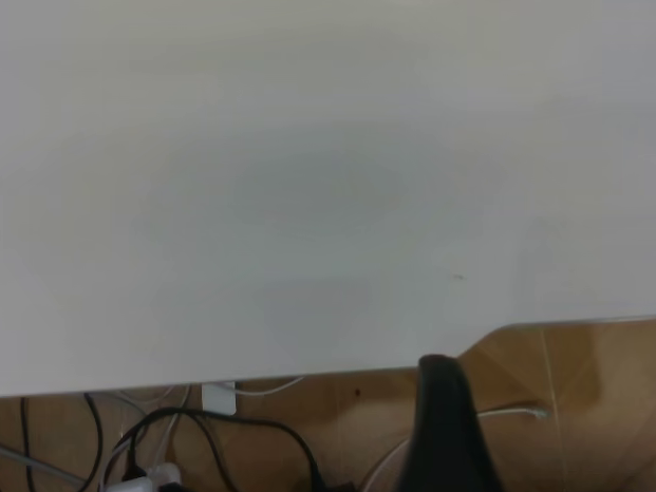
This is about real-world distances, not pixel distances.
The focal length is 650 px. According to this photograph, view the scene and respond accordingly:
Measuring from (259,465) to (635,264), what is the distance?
1.073 metres

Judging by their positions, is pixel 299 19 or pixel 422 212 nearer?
pixel 422 212

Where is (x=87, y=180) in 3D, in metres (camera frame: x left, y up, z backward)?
(0.173, 0.047, -0.472)

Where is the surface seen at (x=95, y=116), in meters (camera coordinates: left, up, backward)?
(0.171, 0.096, -0.485)

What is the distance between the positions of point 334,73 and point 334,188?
0.093 metres

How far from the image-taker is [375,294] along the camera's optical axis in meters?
0.448

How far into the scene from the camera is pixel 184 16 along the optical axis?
50.7 centimetres

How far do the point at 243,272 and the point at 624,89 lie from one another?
12.40 inches

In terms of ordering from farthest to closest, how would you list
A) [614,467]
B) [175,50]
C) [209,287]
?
[614,467], [175,50], [209,287]

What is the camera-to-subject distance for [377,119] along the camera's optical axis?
48.3 cm

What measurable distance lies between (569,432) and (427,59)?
1108 millimetres

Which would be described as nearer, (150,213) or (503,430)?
(150,213)

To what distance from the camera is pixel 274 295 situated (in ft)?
1.469

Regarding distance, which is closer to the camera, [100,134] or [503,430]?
[100,134]

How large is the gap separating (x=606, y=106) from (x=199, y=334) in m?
0.341

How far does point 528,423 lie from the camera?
1370mm

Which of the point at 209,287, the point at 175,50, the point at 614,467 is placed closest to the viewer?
the point at 209,287

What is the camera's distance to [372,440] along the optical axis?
136.6 cm

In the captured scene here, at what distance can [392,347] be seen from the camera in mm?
437

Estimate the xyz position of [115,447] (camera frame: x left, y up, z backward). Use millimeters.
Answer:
(454, -432, -1400)

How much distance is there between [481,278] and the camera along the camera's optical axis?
45.0cm

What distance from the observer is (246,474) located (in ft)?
4.449

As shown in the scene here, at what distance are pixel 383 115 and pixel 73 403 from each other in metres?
1.233
